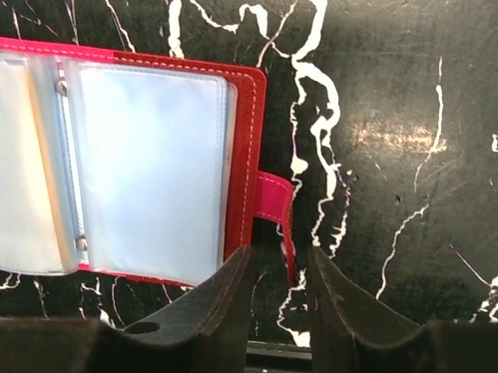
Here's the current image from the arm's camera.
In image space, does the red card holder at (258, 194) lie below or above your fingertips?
Above
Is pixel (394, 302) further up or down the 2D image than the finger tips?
Down
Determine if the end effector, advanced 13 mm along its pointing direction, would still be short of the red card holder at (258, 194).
Yes
